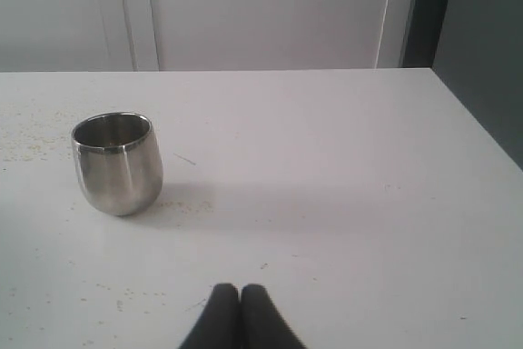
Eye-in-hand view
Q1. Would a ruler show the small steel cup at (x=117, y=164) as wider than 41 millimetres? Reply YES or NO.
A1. YES

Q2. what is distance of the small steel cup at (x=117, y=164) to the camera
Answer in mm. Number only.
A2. 362

